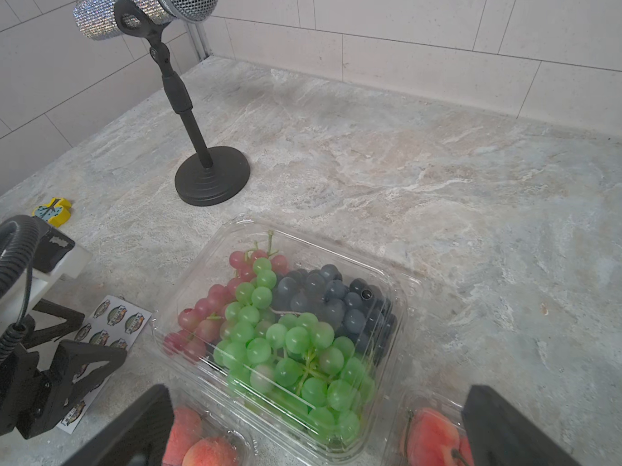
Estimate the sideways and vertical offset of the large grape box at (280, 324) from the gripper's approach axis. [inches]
1.2 in to the left, 3.5 in down.
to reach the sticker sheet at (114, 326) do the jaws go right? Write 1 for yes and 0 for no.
0
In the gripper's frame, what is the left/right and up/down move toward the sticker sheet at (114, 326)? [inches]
9.2 in to the left, 6.4 in down.
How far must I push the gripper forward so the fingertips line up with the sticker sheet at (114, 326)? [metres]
Around 0.198 m.
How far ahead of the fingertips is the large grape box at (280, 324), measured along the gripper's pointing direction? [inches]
Around 4.8 in.
